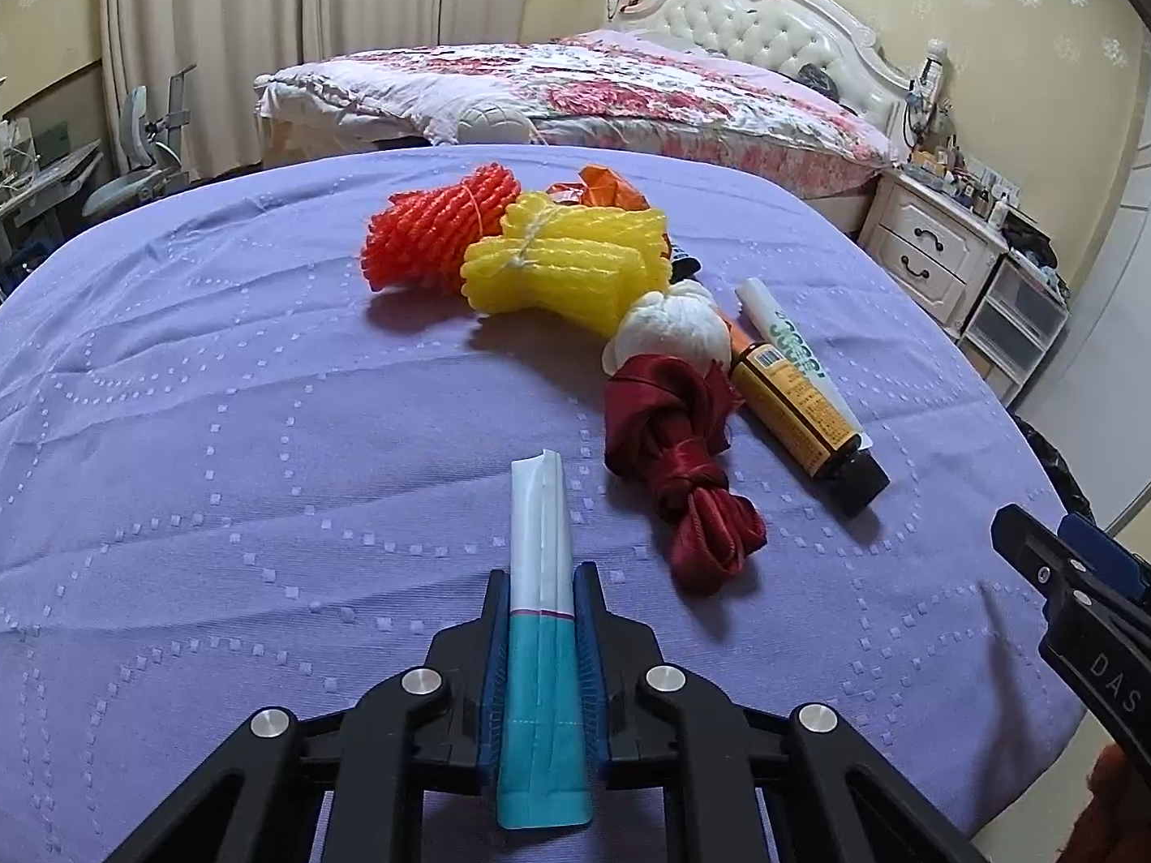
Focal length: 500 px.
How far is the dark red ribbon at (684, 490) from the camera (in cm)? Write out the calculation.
Actual size ≈ 6.9 cm
Edge pixels: (658, 355), (704, 594)
Size in pixels = √((704 - 658)² + (594 - 355)²) = 243 px
Distance = focal length · actual size / size in pixels = 500 · 6.9 / 243 = 14.2 cm
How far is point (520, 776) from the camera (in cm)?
8.2
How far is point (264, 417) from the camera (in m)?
0.157
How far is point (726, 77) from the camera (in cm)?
135.5
